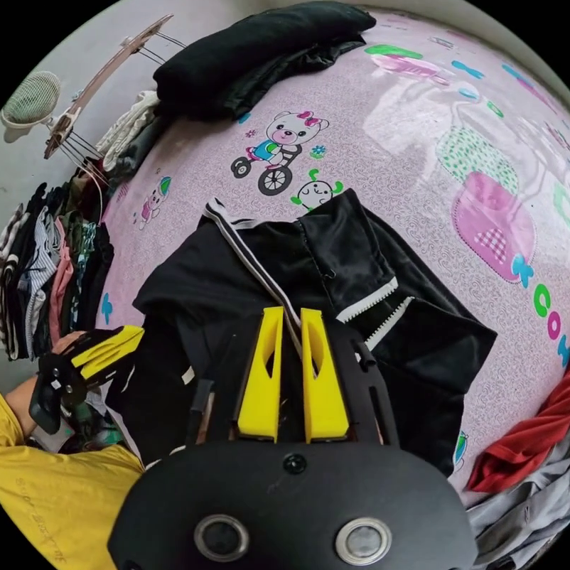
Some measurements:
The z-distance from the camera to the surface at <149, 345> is 0.29 meters.
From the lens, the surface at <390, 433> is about 0.05 meters away.
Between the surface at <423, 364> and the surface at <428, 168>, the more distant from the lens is the surface at <428, 168>.
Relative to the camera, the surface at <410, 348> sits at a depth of 0.15 meters.
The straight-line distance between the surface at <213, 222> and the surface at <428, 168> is 0.28 meters.
